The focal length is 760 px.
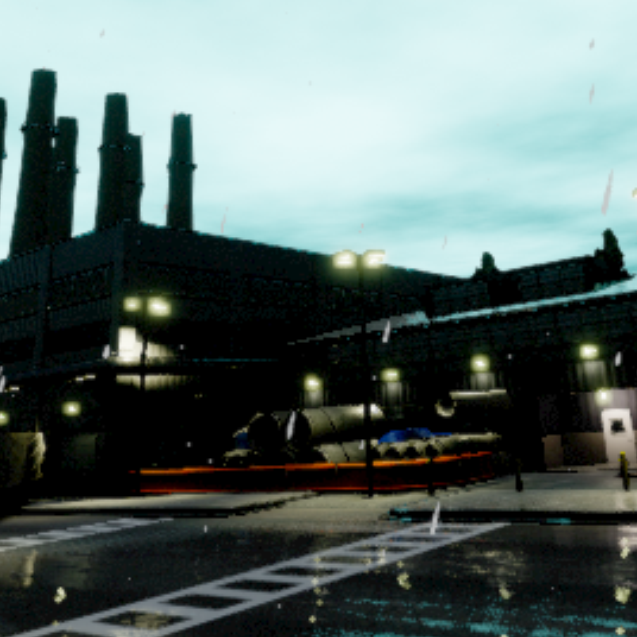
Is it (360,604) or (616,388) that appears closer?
(360,604)

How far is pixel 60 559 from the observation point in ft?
81.6

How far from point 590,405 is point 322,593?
25452mm

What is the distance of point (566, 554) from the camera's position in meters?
17.7

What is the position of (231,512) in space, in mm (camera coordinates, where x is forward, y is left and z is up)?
(32436, 3057, -7164)

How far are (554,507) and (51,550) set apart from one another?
15.7 meters

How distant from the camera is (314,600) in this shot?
16.0m

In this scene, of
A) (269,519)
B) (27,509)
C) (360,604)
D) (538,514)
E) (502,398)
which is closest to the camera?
(360,604)

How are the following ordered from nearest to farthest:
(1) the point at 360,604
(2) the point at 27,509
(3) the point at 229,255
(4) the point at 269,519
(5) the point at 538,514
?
1. (1) the point at 360,604
2. (5) the point at 538,514
3. (4) the point at 269,519
4. (2) the point at 27,509
5. (3) the point at 229,255

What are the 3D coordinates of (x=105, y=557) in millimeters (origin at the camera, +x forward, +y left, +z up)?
(24447, 5745, -6429)

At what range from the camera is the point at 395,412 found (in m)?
44.2

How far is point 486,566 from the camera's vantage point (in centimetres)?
1733

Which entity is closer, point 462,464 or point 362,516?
point 362,516

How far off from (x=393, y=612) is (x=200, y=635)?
10.5 ft

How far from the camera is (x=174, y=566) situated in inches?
848

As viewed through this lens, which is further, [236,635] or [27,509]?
[27,509]

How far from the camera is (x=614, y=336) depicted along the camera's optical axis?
116 feet

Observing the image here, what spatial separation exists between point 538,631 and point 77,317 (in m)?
41.2

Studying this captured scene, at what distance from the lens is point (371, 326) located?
166 ft

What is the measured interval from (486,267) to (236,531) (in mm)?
49083

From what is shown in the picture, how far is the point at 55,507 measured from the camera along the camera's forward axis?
132 feet

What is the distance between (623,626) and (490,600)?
9.56 feet

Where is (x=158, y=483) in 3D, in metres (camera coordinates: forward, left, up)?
(43.37, 7.85, -8.03)
